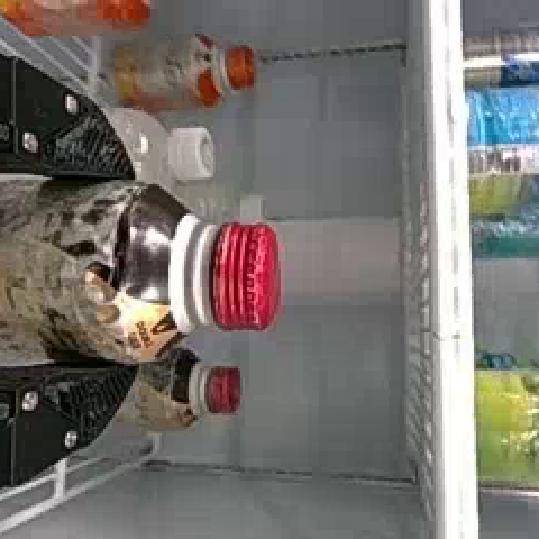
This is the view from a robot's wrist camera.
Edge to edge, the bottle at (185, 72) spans 5.7cm.
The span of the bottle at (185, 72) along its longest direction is 12.7cm.
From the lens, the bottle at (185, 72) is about 43.4cm away.
